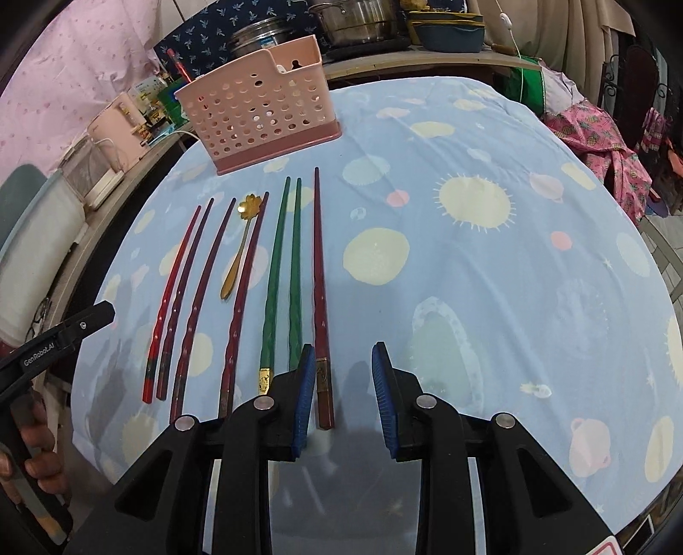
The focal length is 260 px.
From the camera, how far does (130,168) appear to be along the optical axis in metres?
0.56

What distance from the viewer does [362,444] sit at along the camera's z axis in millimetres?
118

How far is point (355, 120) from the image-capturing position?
31.3 centimetres

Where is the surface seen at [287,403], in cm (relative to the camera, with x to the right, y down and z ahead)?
(-1.9, 3.9, 8.1)

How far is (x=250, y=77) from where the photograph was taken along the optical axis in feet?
0.71

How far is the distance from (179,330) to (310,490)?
0.535 feet

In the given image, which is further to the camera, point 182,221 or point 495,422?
point 182,221

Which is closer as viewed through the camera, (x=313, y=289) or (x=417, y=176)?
(x=313, y=289)

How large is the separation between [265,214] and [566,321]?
259mm

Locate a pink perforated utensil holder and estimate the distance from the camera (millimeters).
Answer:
[256,116], 264 millimeters

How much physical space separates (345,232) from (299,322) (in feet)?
0.25

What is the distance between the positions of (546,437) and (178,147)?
942 mm

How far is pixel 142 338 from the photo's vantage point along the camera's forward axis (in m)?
0.20

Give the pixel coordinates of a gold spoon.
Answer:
[237, 252]

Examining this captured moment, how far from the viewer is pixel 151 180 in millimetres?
527

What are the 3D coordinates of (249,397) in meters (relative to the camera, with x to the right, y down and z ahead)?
(-0.058, 0.068, 0.146)

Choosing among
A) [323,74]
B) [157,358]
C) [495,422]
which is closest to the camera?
[495,422]

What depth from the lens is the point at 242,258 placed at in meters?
0.21

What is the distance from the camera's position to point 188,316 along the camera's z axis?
0.642ft
